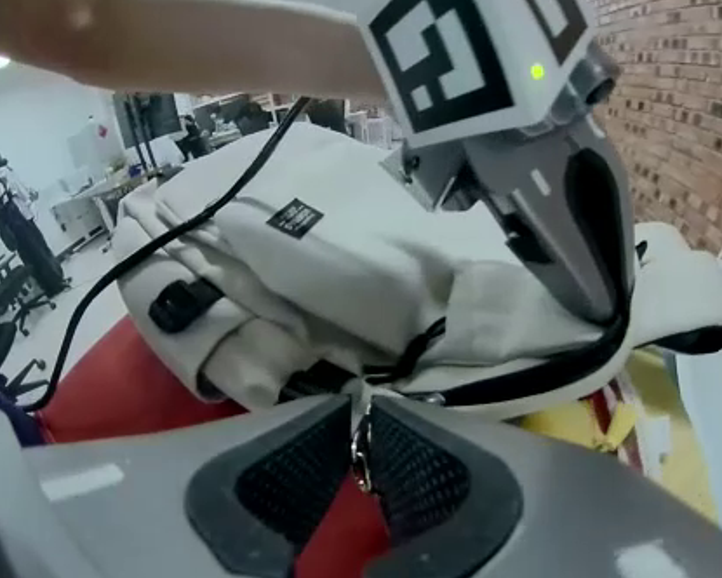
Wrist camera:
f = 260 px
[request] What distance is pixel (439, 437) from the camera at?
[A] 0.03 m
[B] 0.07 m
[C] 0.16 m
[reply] B
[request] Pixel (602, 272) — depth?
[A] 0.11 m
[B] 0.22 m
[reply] A
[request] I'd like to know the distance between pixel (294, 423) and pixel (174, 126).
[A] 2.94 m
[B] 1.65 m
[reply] A
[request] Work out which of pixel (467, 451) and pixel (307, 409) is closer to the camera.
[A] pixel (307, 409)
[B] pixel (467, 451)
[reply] B
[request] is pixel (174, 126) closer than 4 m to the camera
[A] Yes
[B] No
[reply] A
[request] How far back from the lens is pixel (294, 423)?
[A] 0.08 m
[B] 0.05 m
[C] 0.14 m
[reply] A
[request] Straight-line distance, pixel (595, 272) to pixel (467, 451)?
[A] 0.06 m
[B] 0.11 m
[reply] B
